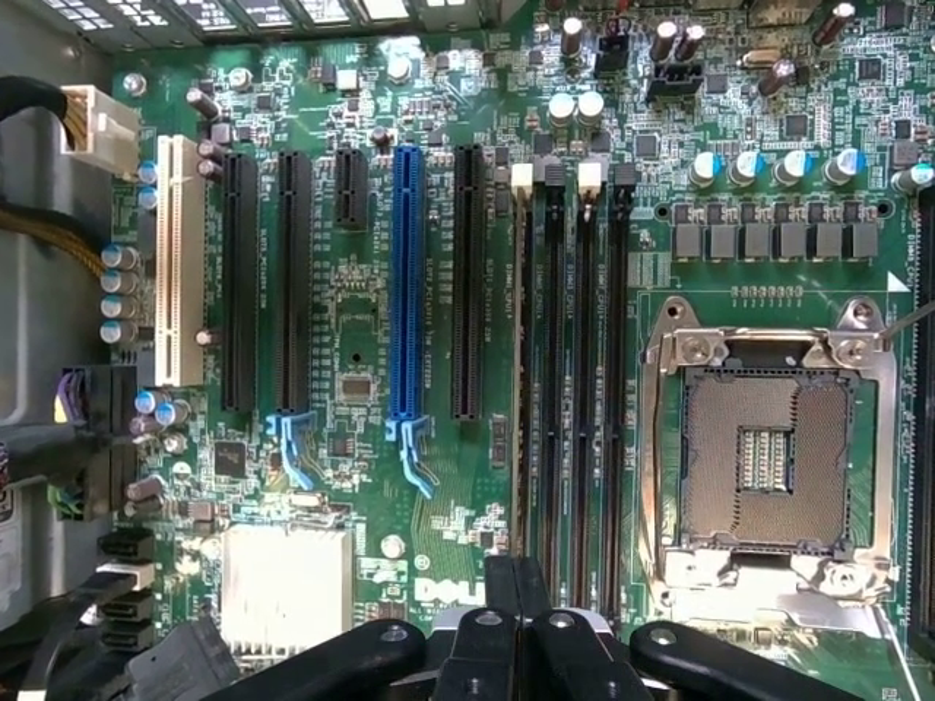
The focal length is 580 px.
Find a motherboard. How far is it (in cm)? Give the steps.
Pixel: (547, 285)
Edge pixels: (114, 350), (916, 350)
Span in the image = 916 - 114 = 802 px
Real span ≈ 27.4 cm
Distance = focal length · real span / span in the image = 580 · 27.4 / 802 = 19.8 cm
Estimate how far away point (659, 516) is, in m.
0.185
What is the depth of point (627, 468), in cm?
18.9
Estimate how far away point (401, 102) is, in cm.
19.9
